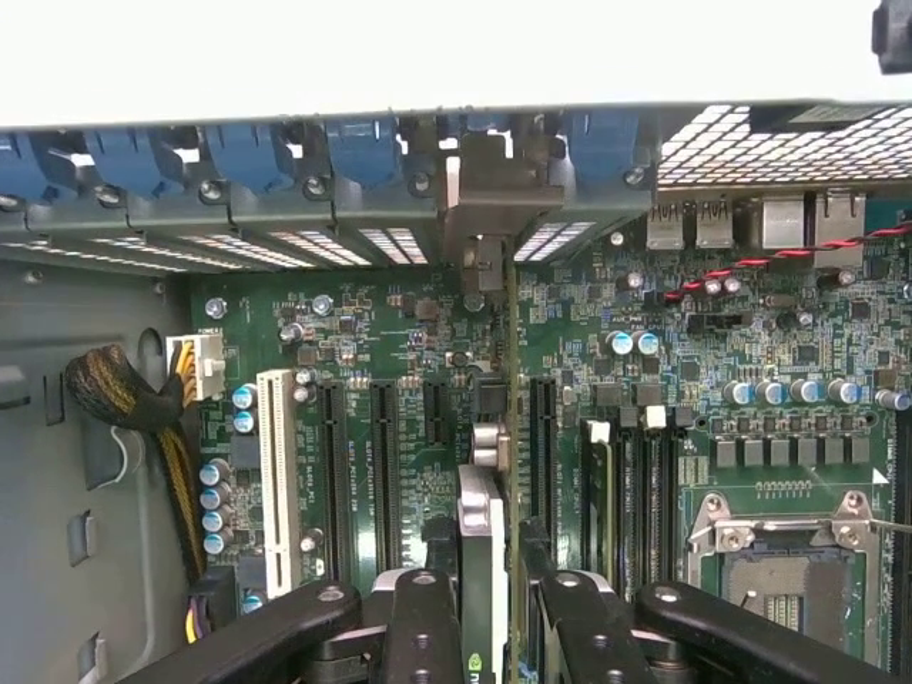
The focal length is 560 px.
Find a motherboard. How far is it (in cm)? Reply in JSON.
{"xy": [707, 435], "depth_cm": 21.9}
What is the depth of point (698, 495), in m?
0.220
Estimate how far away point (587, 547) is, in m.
0.221
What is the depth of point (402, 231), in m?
0.125
